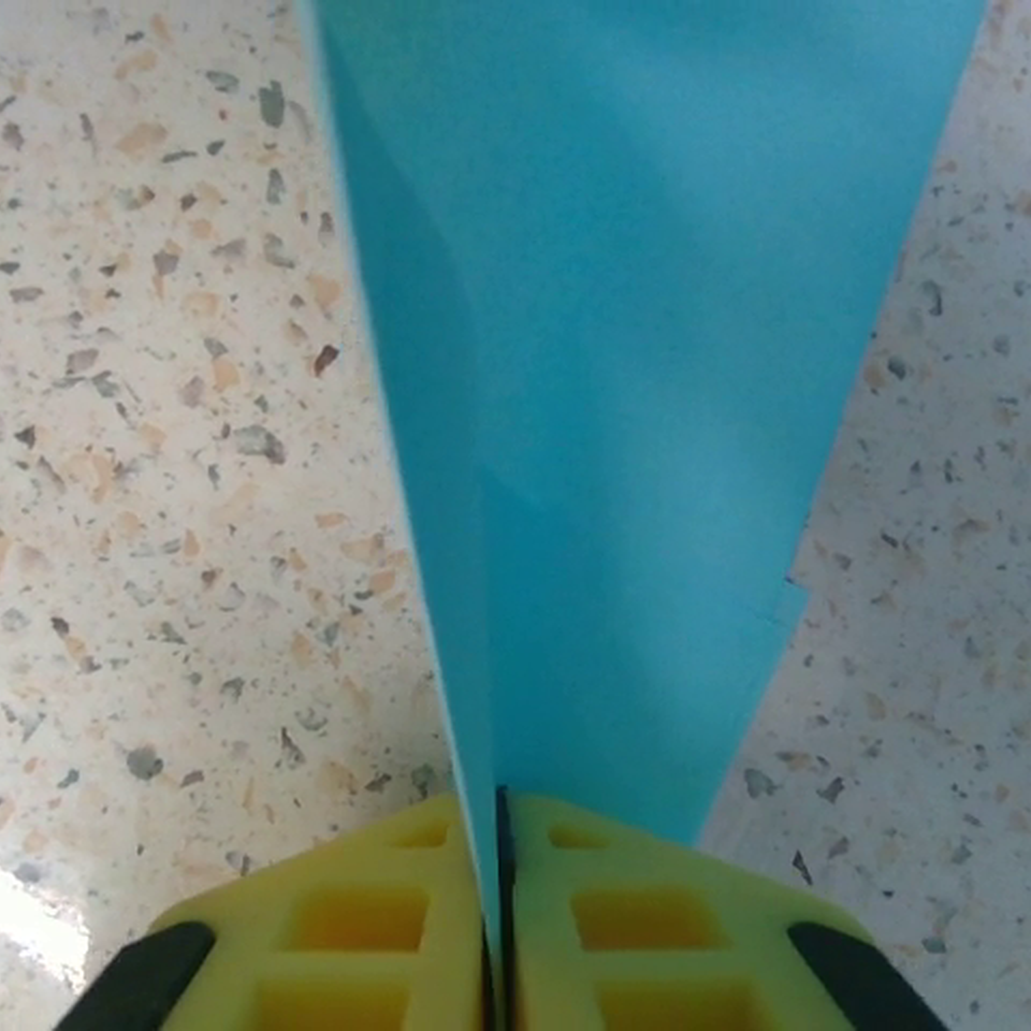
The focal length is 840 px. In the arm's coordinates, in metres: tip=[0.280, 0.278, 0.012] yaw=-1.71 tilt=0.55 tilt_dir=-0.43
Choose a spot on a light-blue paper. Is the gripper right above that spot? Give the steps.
Light-blue paper: pixel (632, 209)
Spot straight below the gripper: (491, 827)
Error right in the picture: about 0.017 m
Error up in the picture: about 0.072 m
Picture right, in the arm's axes = (cos(yaw), sin(yaw)) = (cos(-1.71), sin(-1.71)) = (-0.139, -0.990)
Picture up, in the arm's axes = (-sin(yaw), cos(yaw)) = (0.990, -0.139)
Move = error right * picture right + error up * picture up = 0.017 * (-0.139, -0.990) + 0.072 * (0.990, -0.139) = (0.069, -0.027) m
Goal = tip + move = (0.280, 0.278) + (0.069, -0.027) = (0.349, 0.251) m
Distance to move = sqrt(0.069^2 + (-0.027)^2) = 0.074 m
Lined up (within 0.02 m)? 0.074 >= 0.02, so no
